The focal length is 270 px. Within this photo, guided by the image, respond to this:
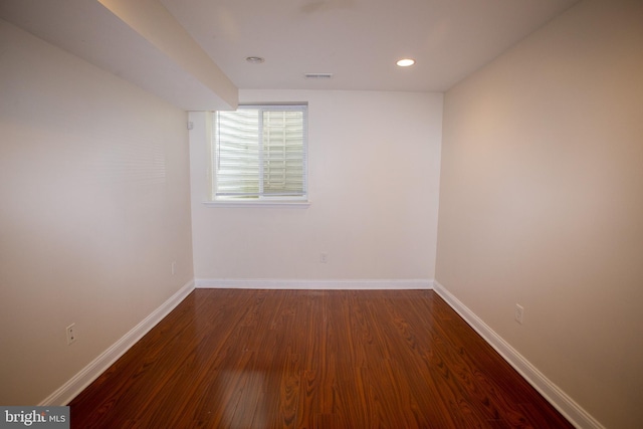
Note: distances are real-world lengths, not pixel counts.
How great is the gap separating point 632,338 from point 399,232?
214 cm

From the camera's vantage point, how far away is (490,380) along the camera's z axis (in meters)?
1.81

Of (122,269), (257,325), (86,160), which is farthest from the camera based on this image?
(257,325)

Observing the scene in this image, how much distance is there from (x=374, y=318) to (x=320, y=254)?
1005 mm

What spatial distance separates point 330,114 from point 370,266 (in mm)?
1885

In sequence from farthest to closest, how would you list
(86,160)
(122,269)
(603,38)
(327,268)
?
(327,268)
(122,269)
(86,160)
(603,38)

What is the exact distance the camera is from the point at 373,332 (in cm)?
241

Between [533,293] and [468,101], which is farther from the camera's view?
[468,101]

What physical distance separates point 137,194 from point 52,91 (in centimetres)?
91

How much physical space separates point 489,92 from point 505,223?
1113 mm

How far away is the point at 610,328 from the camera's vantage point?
1340 millimetres

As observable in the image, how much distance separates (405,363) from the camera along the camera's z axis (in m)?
1.98

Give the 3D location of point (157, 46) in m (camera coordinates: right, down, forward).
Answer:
(-0.95, -0.97, 1.57)

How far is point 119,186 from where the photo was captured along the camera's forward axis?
205 cm

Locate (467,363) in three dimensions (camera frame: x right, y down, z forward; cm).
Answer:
(107, 109, 198)

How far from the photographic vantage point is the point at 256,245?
3312mm

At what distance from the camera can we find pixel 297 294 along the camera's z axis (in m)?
3.19

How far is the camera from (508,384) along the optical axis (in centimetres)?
178

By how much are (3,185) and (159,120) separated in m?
1.47

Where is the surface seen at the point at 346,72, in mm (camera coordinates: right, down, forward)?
(234, -1349, 2582)

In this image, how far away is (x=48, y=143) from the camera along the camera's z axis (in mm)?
1507

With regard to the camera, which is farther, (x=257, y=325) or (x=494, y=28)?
(x=257, y=325)

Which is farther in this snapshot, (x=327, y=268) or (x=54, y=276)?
(x=327, y=268)
